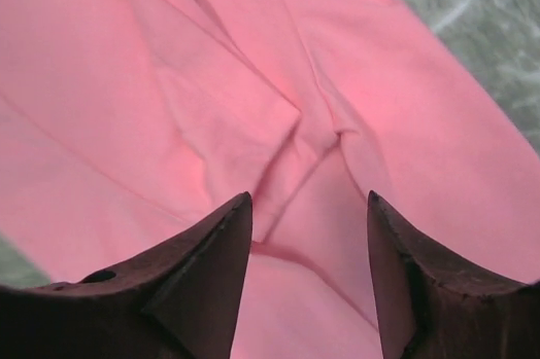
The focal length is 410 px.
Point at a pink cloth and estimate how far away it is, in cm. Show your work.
Pixel: (187, 58)
Opposite edges: (103, 266), (405, 7)
Size in pixels = √((405 − 103)² + (266 − 7)²) = 398 px
True size ≈ 21.2 cm
Depth = focal length × true size ÷ size in pixels = 410 × 21.2 ÷ 398 = 21.8 cm
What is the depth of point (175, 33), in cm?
20.8
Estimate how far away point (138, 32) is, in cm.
20.7
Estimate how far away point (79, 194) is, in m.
0.208
